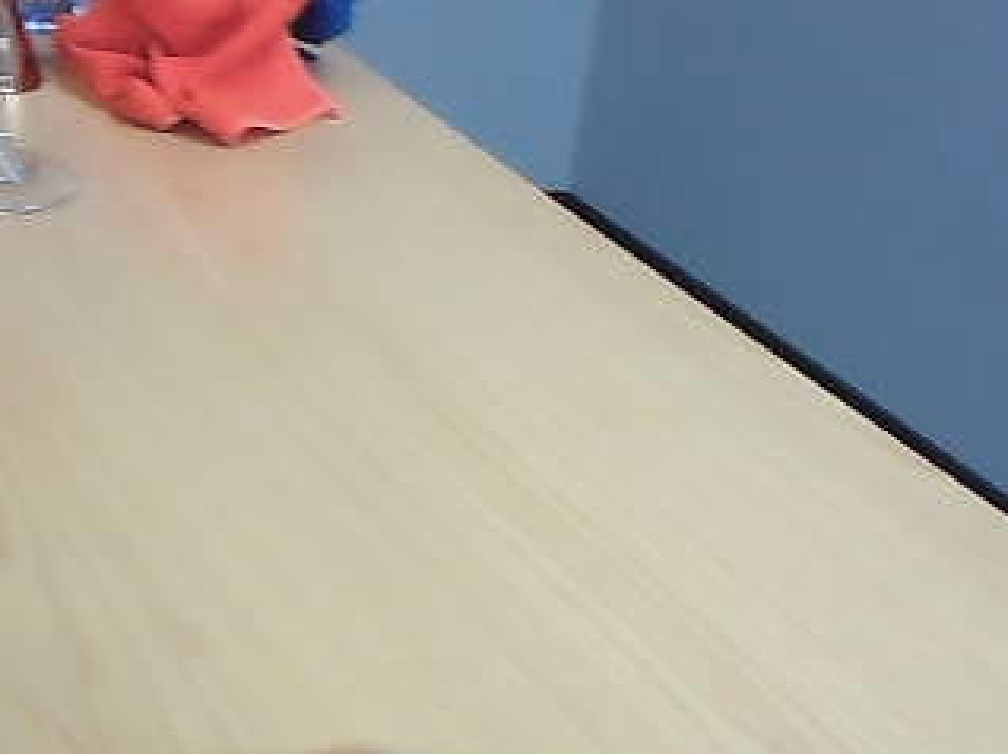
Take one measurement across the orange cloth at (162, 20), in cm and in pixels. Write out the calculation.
Real size ≈ 13.3 cm
Opposite edges: (60, 26), (295, 13)
Size in the image = √((295 − 60)² + (26 − 13)²) = 235 px
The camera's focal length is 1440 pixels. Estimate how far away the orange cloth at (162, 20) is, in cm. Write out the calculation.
Distance = focal length × real size / size in the image = 1440 × 13.3 / 235 = 81.5 cm
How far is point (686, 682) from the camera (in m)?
0.491
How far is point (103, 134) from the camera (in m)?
0.783
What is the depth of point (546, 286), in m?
0.717
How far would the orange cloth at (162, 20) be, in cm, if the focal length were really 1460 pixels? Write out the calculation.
Distance = focal length × real size / size in the image = 1460 × 13.3 / 235 = 82.6 cm
